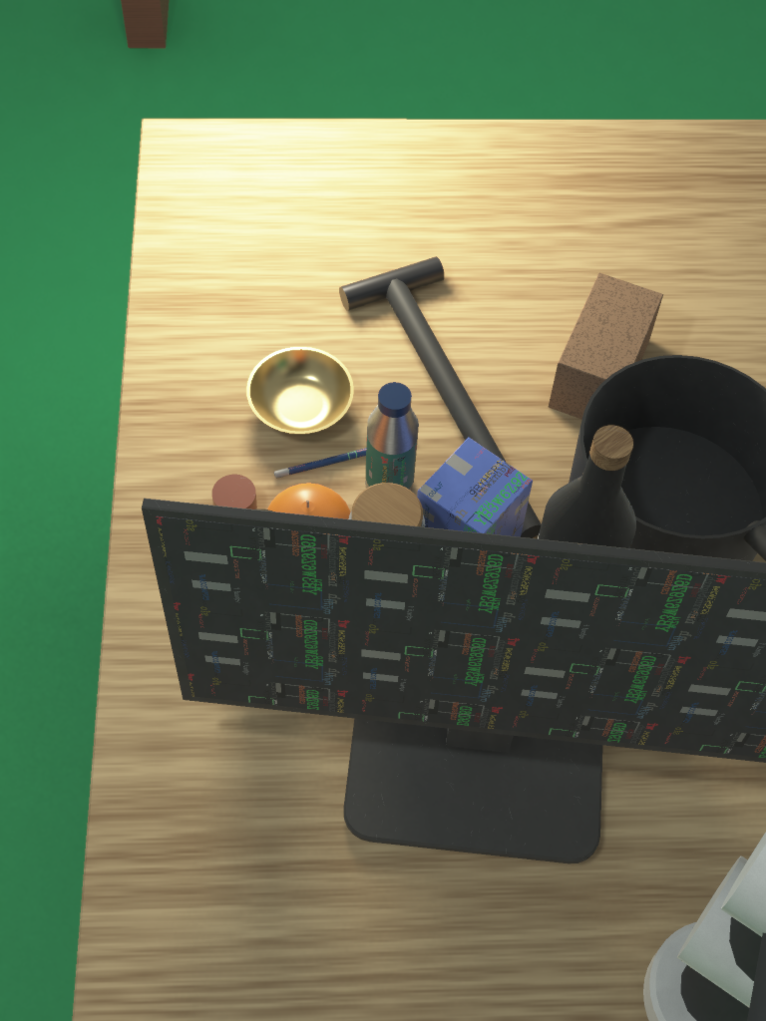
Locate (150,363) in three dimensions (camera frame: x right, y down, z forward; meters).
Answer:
(-0.238, -0.151, 1.491)

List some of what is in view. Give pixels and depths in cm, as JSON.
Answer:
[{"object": "pen", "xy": [320, 463], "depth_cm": 142.6}, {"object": "pot", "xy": [687, 454], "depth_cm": 144.8}]

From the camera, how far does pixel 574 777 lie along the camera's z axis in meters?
1.264

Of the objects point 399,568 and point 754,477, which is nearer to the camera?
point 399,568

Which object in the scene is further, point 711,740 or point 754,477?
point 754,477

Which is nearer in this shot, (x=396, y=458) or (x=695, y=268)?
(x=396, y=458)

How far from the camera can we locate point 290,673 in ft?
3.785

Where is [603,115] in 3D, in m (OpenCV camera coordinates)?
(0.454, -0.813, 2.993)

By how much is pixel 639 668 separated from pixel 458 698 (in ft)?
0.513

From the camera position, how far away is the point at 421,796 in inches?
49.23

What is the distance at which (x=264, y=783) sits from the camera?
4.143 ft

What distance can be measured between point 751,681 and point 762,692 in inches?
0.82

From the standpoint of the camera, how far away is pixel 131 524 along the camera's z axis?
1.392m

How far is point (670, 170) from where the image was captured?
1652 mm

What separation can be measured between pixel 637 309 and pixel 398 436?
0.304m

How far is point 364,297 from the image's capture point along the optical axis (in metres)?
1.519

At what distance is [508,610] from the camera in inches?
40.36

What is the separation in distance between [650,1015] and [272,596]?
0.461 metres
